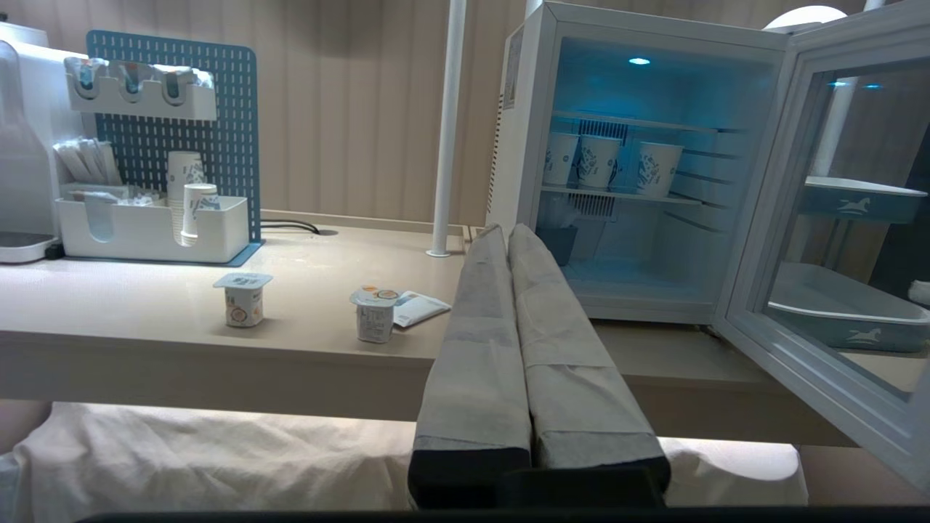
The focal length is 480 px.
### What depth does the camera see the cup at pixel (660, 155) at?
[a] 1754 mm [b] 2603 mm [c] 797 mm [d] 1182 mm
[c]

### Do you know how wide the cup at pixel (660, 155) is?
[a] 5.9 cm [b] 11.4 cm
[a]

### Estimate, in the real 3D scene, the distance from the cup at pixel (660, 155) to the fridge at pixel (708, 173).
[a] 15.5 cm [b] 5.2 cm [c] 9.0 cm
[c]

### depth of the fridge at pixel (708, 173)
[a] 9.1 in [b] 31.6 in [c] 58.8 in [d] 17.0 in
[b]

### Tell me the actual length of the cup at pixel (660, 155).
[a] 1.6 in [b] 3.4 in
[b]

